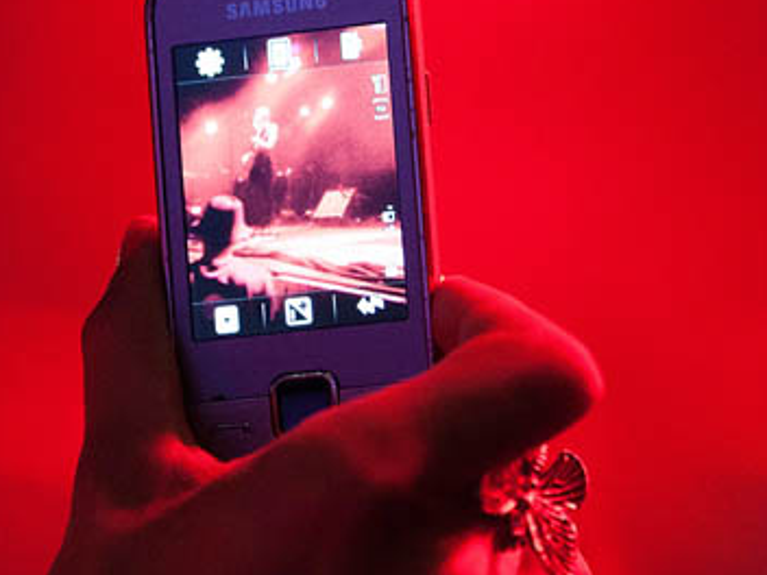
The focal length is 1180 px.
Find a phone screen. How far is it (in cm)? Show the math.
Pixel: (290, 181)
Endpoints: (286, 33), (295, 327)
Apparent size = sqrt((295 - 286)**2 + (327 - 33)**2) = 294 px
Real size ~ 5.6 cm
Depth = focal length * real size / apparent size = 1180 * 5.6 / 294 = 22.5 cm
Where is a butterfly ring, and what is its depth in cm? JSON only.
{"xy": [541, 506], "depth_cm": 20.9}
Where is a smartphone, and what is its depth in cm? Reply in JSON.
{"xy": [288, 184], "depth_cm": 22.7}
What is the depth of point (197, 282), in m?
0.224
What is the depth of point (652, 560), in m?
0.272
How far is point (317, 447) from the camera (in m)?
0.166
